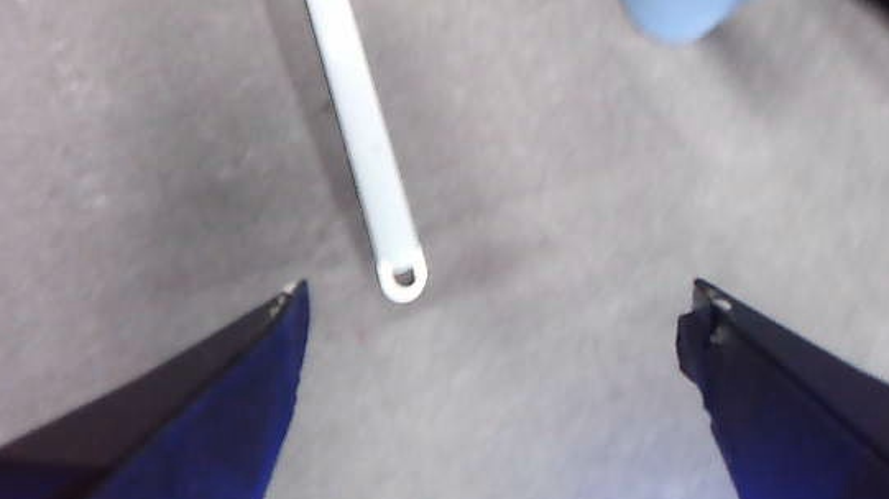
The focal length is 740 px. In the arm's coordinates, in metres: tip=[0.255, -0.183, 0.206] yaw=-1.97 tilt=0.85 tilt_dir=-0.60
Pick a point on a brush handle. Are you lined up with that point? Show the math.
Brush handle: at (372, 156)
Spot straight below the gripper: (393, 435)
Gap right in the image ≈ -0.019 m
Gap up in the image ≈ 0.115 m
Image right, in the arm's axes = (cos(yaw), sin(yaw)) = (cos(-1.97), sin(-1.97)) = (-0.389, -0.921)
Image up, in the arm's axes = (-sin(yaw), cos(yaw)) = (0.921, -0.389)
Move = gap right × image right + gap up × image up = -0.019 × (-0.389, -0.921) + 0.115 × (0.921, -0.389) = (0.113, -0.027) m
Goal = tip + move = (0.255, -0.183) + (0.113, -0.027) = (0.368, -0.210) m
Length of the move = √(0.113² + (-0.027)²) = 0.116 m
Lined up (within 0.02 m)? 0.116 ≥ 0.02, so no
